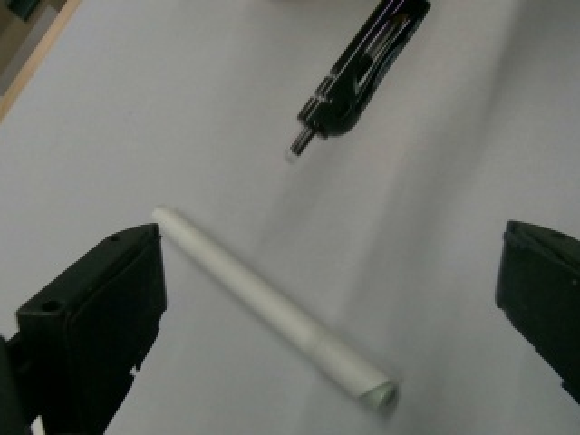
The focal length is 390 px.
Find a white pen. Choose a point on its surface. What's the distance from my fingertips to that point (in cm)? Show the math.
Where the fingertips would meet: pixel (323, 243), depth ≈ 11.4 cm
White pen: pixel (269, 303), depth ≈ 15.9 cm
Ahead = object depth − fingertip depth = 15.9 − 11.4 = 4.5 cm
Right of the fingertips ≈ -1.8 cm
Down from the fingertips ≈ 2.7 cm
Total distance = √(ahead² + right² + down²) = √(4.5² + (-1.8)² + 2.7²) = 5.5 cm
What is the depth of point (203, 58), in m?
0.265
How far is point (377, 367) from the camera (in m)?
0.142
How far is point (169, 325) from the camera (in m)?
0.189
